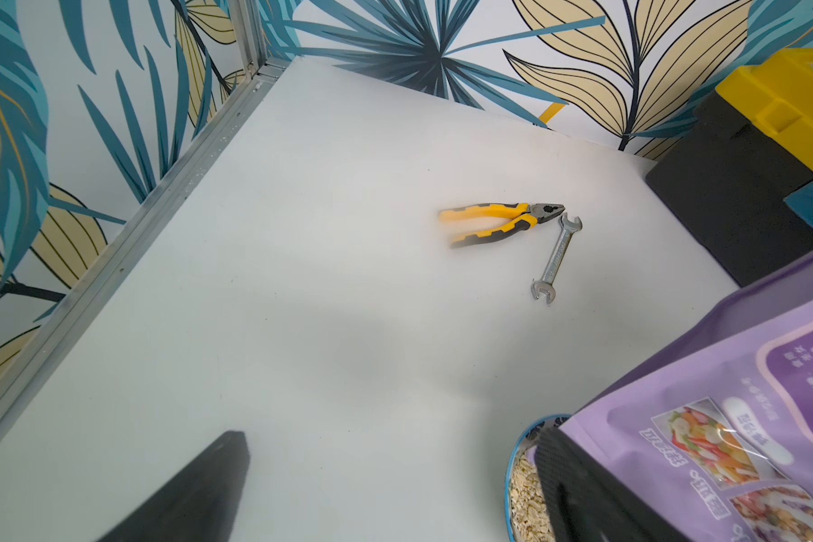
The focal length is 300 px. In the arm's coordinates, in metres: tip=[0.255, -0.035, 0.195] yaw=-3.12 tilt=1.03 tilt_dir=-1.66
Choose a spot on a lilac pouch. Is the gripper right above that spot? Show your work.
Lilac pouch: pixel (706, 429)
Going straight down, the gripper lands at: (349, 457)
Offset right in the picture ≈ 0.163 m
Offset up in the picture ≈ 0.007 m
Picture right, in the arm's axes = (cos(yaw), sin(yaw)) = (cos(-3.12), sin(-3.12)) = (-1.000, -0.022)
Picture up, in the arm's axes = (-sin(yaw), cos(yaw)) = (0.022, -1.000)
Move = offset right * picture right + offset up * picture up = 0.163 * (-1.000, -0.022) + 0.007 * (0.022, -1.000) = (-0.163, -0.011) m
New position = tip + move = (0.255, -0.035) + (-0.163, -0.011) = (0.092, -0.046) m
Distance to move = sqrt((-0.163)^2 + (-0.011)^2) = 0.163 m
Lined up (within 0.02 m)? 0.163 >= 0.02, so no
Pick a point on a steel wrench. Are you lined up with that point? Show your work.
Steel wrench: pixel (543, 286)
Going straight down, the gripper lands at: (349, 457)
Offset right in the picture ≈ 0.213 m
Offset up in the picture ≈ 0.160 m
Picture right, in the arm's axes = (cos(yaw), sin(yaw)) = (cos(-3.12), sin(-3.12)) = (-1.000, -0.022)
Picture up, in the arm's axes = (-sin(yaw), cos(yaw)) = (0.022, -1.000)
Move = offset right * picture right + offset up * picture up = 0.213 * (-1.000, -0.022) + 0.160 * (0.022, -1.000) = (-0.209, -0.165) m
New position = tip + move = (0.255, -0.035) + (-0.209, -0.165) = (0.046, -0.200) m
Distance to move = sqrt((-0.209)^2 + (-0.165)^2) = 0.266 m
Lined up (within 0.02 m)? 0.266 >= 0.02, so no
